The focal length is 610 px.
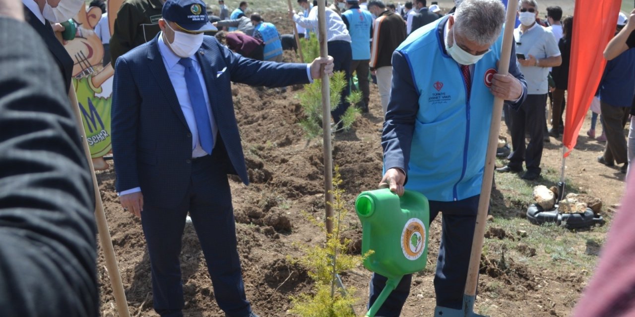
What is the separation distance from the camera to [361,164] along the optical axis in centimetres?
682

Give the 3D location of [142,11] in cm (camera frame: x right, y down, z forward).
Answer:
(-126, -106, 443)

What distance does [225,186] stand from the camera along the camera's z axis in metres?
3.54

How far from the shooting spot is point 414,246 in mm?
2777

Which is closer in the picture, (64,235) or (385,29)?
(64,235)

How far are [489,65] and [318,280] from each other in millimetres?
1394

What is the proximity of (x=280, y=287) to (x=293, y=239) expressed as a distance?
2.97 feet

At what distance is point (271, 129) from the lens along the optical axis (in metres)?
8.99

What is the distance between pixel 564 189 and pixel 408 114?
4138 millimetres

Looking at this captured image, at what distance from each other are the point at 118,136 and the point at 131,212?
1.39 ft

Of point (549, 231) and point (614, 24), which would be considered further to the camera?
point (549, 231)

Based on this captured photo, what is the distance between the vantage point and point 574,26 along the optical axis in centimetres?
486

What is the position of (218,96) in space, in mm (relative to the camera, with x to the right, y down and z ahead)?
(-538, -336, 3336)

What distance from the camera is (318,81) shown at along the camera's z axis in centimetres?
804

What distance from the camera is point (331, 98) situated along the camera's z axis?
7516mm

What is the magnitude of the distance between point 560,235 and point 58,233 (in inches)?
217

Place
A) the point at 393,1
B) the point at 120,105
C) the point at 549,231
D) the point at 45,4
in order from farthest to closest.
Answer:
the point at 393,1
the point at 549,231
the point at 120,105
the point at 45,4

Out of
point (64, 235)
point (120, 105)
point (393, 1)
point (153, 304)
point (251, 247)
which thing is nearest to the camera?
point (64, 235)

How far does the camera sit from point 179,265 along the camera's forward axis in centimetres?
360

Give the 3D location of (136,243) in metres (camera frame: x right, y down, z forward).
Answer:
(-1.41, 0.67, 4.77)

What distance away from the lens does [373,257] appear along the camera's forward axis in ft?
9.04

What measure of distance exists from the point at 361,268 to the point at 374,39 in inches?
206

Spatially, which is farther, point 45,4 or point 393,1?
point 393,1
